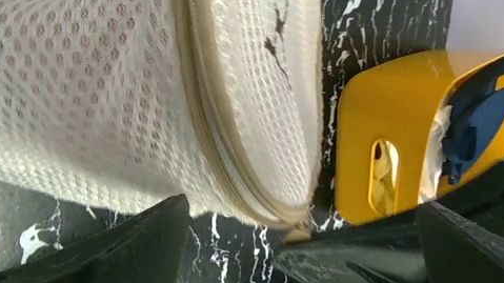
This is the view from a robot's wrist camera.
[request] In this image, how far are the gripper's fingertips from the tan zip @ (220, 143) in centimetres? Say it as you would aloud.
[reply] four centimetres
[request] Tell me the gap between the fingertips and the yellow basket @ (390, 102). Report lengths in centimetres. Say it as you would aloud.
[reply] twenty-six centimetres
